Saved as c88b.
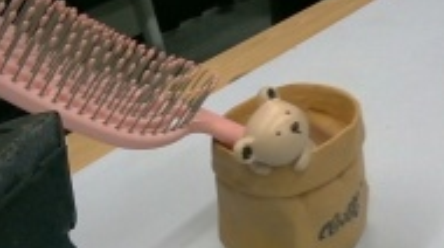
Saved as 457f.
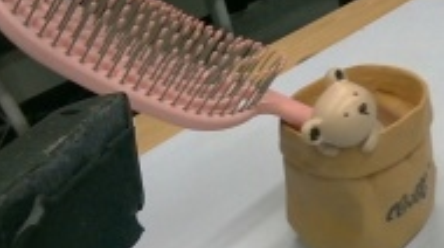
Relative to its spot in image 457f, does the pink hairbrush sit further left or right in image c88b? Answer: left
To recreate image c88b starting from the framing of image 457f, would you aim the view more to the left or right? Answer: right
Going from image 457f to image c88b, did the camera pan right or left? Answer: right
